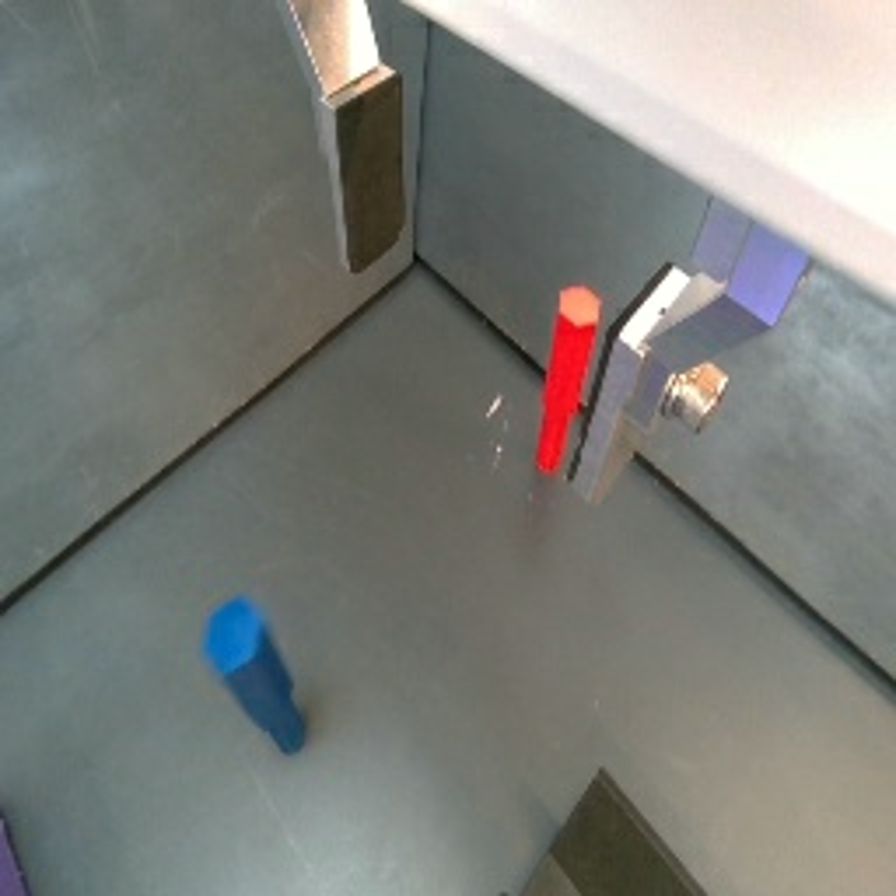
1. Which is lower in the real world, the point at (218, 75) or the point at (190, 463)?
It's the point at (190, 463).
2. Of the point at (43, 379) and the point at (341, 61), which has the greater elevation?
The point at (341, 61) is higher.
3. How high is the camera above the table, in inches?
The camera is at 11.4 inches.
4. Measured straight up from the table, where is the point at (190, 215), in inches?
Its height is 3.1 inches.
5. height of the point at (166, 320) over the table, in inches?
It's 2.1 inches up.
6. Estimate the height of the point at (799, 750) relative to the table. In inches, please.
It's 0.0 inches up.
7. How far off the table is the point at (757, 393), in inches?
It's 2.1 inches up.
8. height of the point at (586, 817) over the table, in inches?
Its height is 1.0 inches.
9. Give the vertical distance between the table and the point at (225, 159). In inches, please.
Its height is 3.5 inches.
